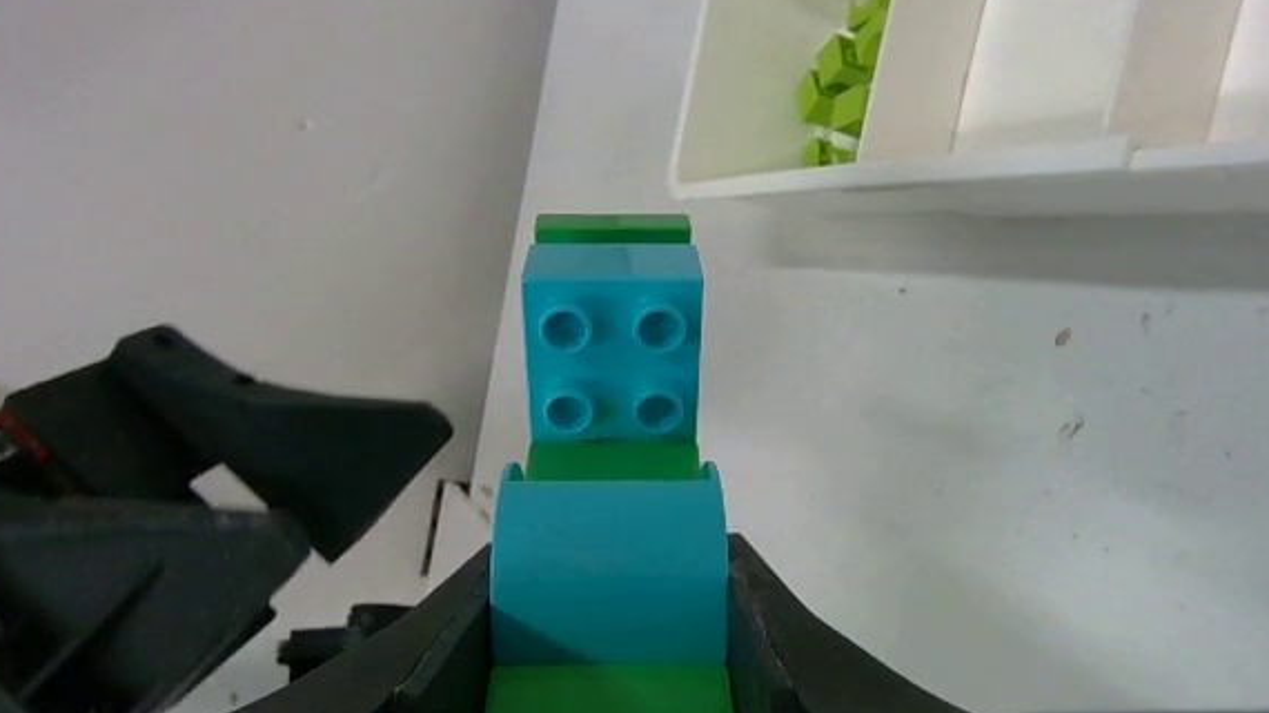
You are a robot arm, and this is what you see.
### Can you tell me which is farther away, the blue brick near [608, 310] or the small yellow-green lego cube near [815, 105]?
The small yellow-green lego cube is deeper.

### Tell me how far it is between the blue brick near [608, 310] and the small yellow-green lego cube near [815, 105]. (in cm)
Looks like 22.3 cm.

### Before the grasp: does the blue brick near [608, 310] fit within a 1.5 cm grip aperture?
Nope

